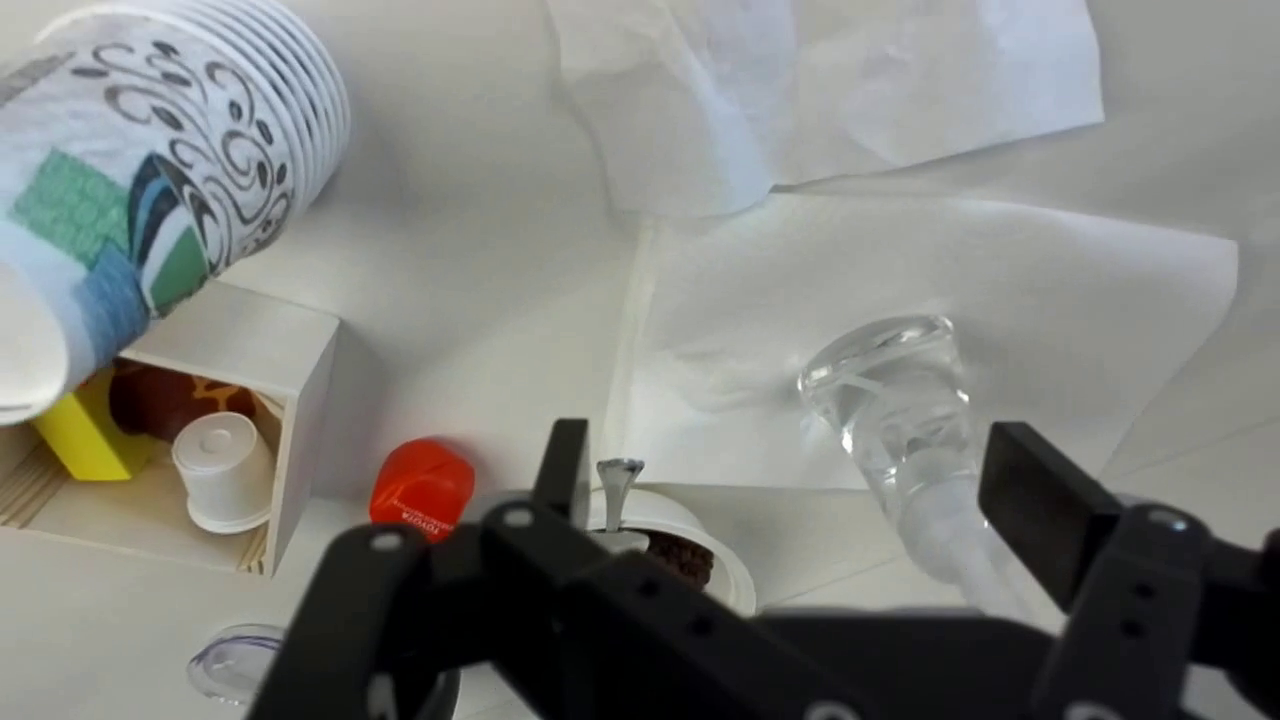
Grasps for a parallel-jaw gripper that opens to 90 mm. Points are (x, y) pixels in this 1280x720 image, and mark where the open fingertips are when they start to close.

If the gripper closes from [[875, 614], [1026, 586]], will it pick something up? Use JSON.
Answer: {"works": false, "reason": "misses"}

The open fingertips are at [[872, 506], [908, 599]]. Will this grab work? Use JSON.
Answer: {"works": false, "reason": "slips"}

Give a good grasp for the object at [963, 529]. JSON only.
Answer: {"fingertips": [[928, 599], [986, 485]]}

